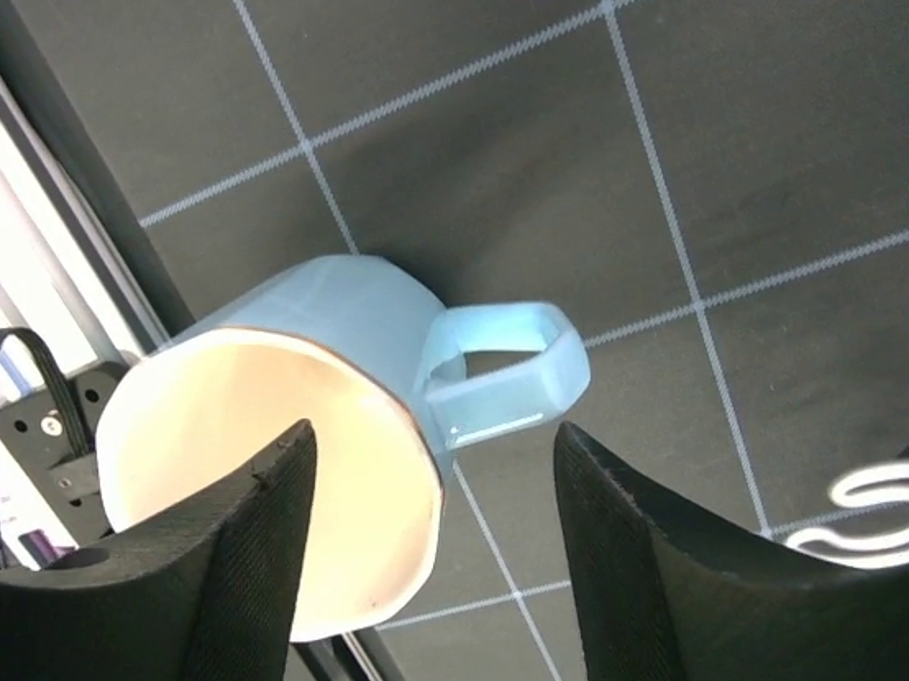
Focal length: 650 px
Guess how far the light blue cup is from the lens. Report lengths in mm.
149
How far do the fingertips need to slide left or right to match up with the light blue cup? Report lengths in mm.
left 17
